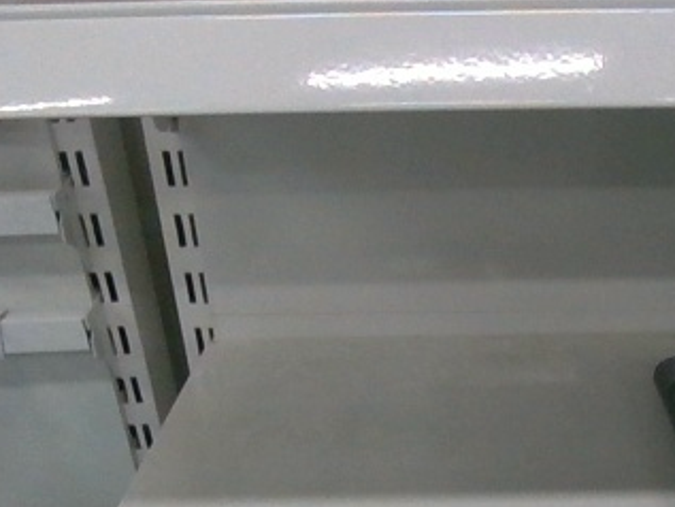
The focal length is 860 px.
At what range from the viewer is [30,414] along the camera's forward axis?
2.455 feet

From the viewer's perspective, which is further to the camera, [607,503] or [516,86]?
[607,503]

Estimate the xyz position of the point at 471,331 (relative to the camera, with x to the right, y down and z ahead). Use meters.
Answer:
(0.107, 0.062, 0.679)

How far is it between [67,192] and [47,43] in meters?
0.436

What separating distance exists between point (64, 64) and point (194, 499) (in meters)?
0.339

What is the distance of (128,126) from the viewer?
2.182ft

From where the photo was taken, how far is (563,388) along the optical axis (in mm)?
593

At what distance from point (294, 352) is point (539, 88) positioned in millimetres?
471

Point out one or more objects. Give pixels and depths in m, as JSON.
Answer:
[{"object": "glossy white metal shelf board", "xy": [407, 495], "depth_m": 0.505}]

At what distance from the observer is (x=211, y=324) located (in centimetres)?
70.7

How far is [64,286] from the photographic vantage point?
701 millimetres

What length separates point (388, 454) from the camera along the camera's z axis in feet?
1.791

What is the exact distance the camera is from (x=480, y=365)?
637 millimetres

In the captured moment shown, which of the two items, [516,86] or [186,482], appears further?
[186,482]

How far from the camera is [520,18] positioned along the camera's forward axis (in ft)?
0.758

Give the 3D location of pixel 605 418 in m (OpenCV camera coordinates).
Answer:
(0.180, 0.111, 0.556)

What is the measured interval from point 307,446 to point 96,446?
10.62 inches

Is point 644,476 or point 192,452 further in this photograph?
point 192,452
